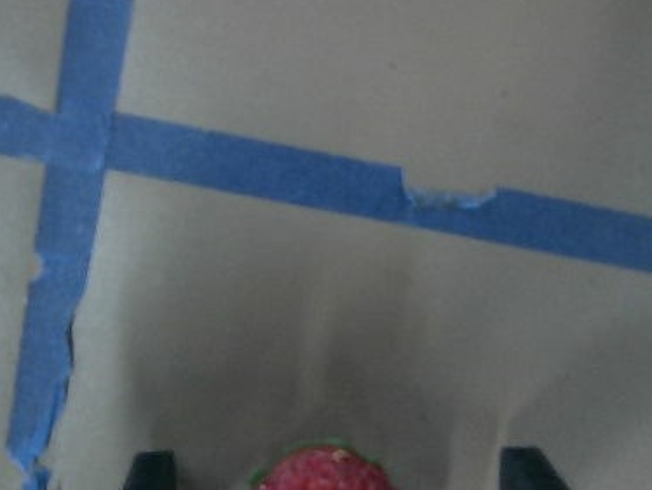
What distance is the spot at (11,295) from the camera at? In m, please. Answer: 0.137 m or so.
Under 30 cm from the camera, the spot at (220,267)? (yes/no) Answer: Yes.
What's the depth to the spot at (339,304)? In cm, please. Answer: 14.3 cm.
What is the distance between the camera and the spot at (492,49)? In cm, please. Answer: The camera is 13.1 cm from the spot at (492,49).
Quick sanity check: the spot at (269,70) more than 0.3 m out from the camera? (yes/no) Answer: No.
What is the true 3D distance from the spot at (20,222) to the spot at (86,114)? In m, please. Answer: It's about 0.022 m.
